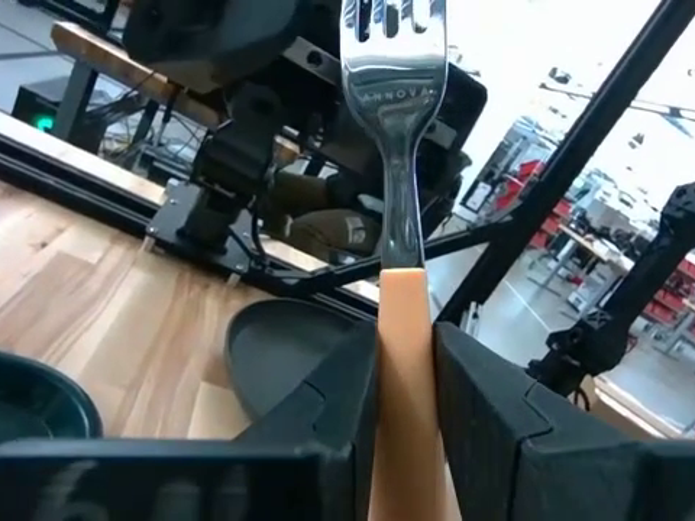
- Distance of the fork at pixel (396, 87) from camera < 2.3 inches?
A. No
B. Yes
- A
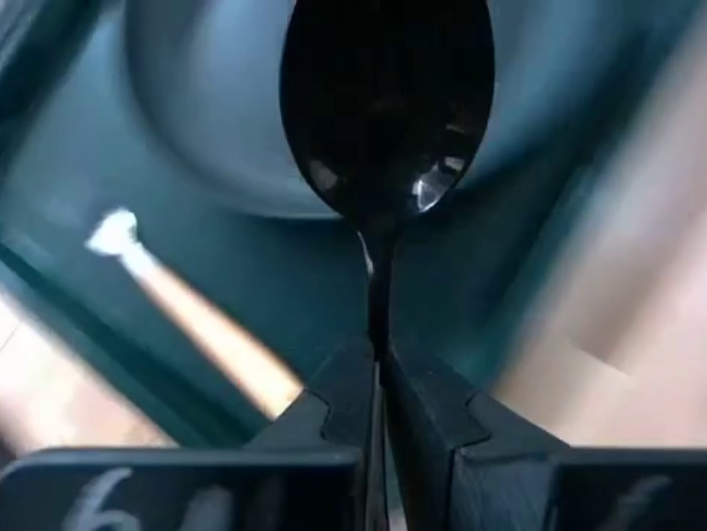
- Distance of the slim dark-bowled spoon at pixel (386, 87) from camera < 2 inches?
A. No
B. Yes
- A
